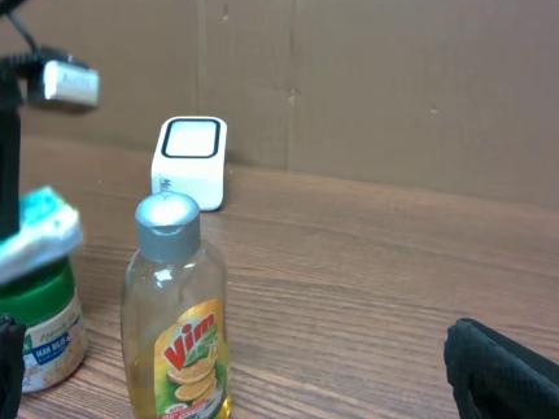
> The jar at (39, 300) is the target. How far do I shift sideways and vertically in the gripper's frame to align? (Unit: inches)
Left by 5.2 in, down by 4.2 in.
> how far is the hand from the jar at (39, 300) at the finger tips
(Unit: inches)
About 8.6 in.
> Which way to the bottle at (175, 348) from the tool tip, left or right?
Left.
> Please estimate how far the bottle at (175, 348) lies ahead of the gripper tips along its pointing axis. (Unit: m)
About 0.093 m.
